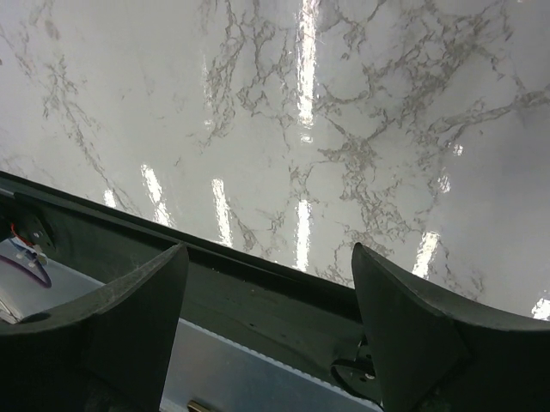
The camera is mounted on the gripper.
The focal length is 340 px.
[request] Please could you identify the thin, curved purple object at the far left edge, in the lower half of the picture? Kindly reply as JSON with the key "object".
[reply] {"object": "purple cable"}
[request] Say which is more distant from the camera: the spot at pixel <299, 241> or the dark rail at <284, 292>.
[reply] Farther: the dark rail at <284, 292>
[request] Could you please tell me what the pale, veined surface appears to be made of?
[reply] Polished marble or a marble-look material
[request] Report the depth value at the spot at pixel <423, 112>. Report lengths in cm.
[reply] Close to 16.5 centimeters.
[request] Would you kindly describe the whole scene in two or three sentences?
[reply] The view looks down on a glossy, pale surface with grey veining and several bright light reflections. A dark rail or frame runs diagonally along its lower edge, with a greyish panel and a bit of cabling beyond it. Two dark gripper fingers reach in from the bottom of the picture.
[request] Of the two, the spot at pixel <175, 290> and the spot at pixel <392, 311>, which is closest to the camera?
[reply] The spot at pixel <392, 311>.
